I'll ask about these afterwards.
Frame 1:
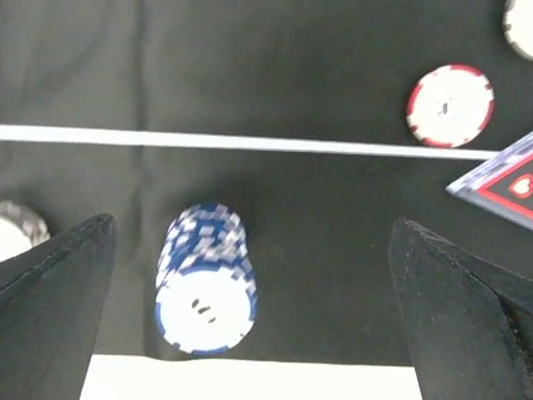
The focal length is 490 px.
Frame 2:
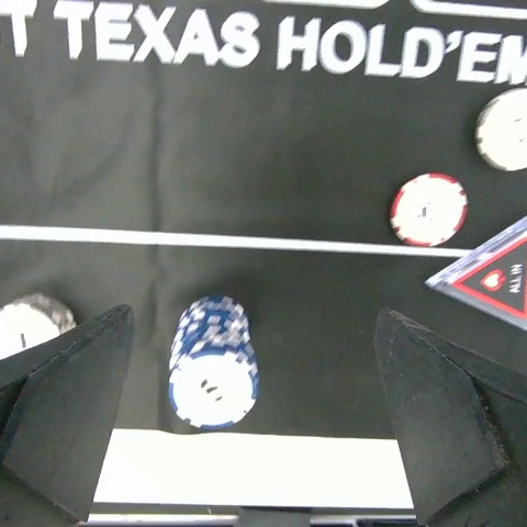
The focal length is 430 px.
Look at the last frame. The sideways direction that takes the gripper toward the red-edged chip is right.
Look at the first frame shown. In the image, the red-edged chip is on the right.
